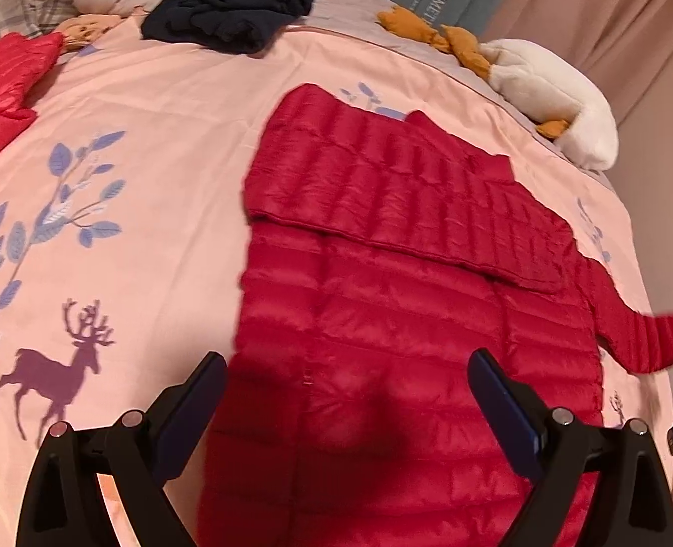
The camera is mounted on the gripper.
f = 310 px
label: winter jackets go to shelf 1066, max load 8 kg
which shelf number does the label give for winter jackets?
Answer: shelf 1066
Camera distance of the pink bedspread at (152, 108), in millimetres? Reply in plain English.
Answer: The pink bedspread at (152, 108) has a depth from the camera of 282mm.
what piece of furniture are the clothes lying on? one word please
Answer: bed
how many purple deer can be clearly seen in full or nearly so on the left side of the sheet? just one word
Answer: one
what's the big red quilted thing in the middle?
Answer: it's a red puffer jacket laid out with one sleeve folded across it.
